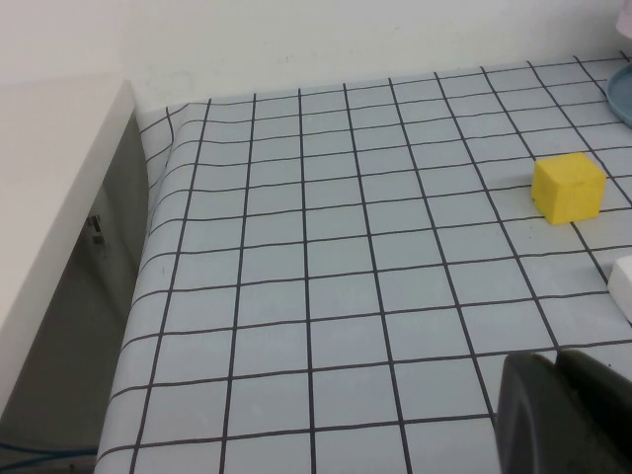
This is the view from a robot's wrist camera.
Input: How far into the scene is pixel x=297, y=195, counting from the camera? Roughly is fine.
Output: 506 mm
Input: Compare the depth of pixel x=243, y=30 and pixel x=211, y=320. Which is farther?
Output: pixel x=243, y=30
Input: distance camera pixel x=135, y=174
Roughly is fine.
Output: 670 mm
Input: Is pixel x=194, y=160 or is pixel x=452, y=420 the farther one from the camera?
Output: pixel x=194, y=160
